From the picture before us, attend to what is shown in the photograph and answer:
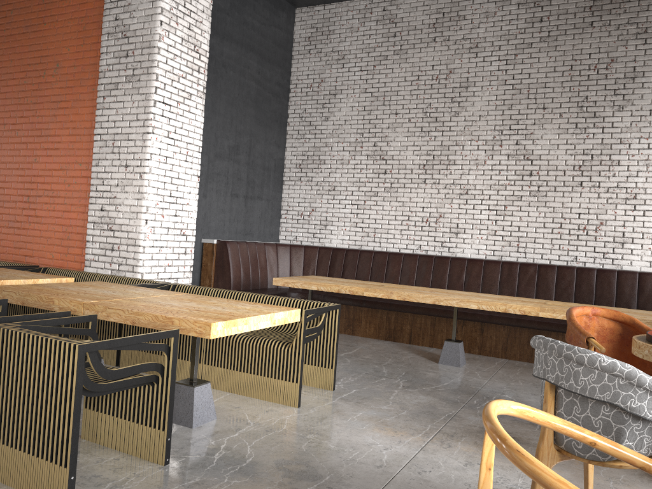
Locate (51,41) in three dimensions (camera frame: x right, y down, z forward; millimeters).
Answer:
(-3214, -2245, 6604)

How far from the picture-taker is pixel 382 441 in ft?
11.8

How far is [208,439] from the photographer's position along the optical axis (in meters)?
3.41

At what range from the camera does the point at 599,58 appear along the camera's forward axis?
721 centimetres

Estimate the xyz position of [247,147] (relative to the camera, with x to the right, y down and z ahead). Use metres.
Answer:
(-1.15, -1.25, 8.28)

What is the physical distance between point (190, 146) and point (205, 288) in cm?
187

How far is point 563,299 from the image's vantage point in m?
6.78

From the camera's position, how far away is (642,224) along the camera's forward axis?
692 centimetres

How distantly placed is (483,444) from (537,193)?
264 inches

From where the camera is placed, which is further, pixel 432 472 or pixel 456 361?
pixel 456 361

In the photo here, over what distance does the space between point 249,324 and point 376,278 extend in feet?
15.1

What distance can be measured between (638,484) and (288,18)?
26.3ft

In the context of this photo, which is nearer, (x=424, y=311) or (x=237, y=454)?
(x=237, y=454)

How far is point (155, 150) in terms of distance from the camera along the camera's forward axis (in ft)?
19.2

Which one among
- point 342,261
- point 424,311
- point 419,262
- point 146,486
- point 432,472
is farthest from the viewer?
point 342,261

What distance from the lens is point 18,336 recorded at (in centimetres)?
266

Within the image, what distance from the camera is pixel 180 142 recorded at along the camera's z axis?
20.3 feet

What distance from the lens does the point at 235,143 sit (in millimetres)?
8010

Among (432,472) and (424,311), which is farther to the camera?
(424,311)

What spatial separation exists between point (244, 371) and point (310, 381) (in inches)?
26.5

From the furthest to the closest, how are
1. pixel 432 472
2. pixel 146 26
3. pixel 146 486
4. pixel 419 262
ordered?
pixel 419 262, pixel 146 26, pixel 432 472, pixel 146 486

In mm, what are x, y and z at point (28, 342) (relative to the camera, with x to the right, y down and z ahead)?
(-1388, 513, 2633)

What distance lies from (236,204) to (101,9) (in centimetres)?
303
